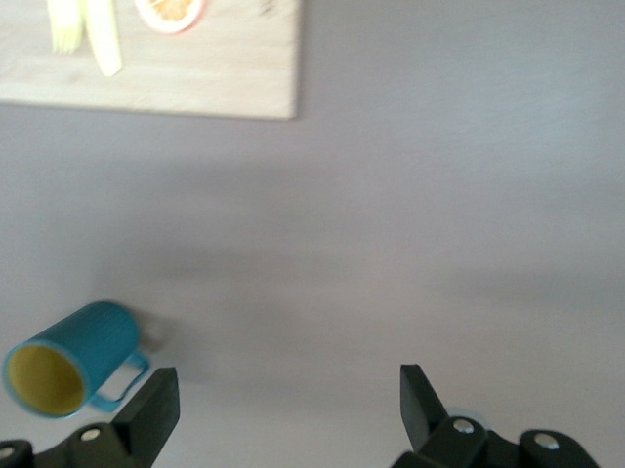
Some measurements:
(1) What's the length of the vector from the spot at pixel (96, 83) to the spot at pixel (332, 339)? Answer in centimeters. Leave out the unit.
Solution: 34.9
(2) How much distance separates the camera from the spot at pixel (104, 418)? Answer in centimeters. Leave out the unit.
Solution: 45.0
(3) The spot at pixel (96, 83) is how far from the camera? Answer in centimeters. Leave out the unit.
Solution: 36.0
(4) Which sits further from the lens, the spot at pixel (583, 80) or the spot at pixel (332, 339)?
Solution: spot at pixel (332, 339)
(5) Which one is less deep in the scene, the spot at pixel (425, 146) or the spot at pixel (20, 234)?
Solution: spot at pixel (425, 146)
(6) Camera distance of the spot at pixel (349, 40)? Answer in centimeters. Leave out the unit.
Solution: 33.5
